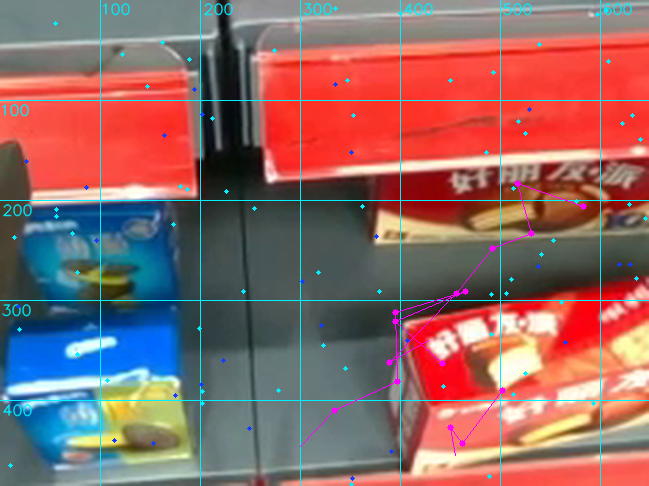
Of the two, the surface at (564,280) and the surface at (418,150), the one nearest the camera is the surface at (418,150).
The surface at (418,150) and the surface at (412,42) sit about 3 centimetres from each other.
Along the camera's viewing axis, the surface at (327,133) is 26 centimetres out.
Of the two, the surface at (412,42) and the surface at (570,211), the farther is the surface at (570,211).
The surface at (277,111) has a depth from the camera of 26 centimetres.
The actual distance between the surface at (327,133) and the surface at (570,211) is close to 44 centimetres.
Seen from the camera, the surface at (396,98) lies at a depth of 26 centimetres.
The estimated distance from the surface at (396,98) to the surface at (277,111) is 3 centimetres.
